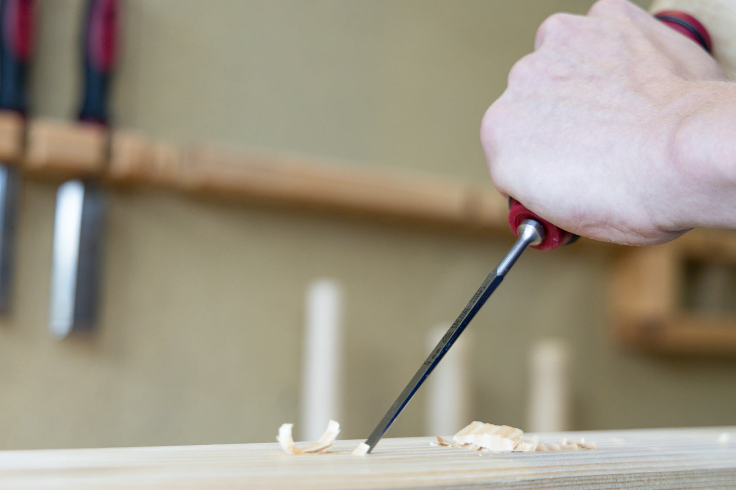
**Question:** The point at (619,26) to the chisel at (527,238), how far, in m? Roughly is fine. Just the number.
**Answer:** 0.11

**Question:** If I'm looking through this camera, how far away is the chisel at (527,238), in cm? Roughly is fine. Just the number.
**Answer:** 44

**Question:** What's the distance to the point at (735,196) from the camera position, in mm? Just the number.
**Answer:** 392

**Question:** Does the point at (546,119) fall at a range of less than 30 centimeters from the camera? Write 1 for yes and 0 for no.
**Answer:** 0

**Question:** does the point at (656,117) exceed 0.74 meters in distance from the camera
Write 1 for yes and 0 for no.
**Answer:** 0

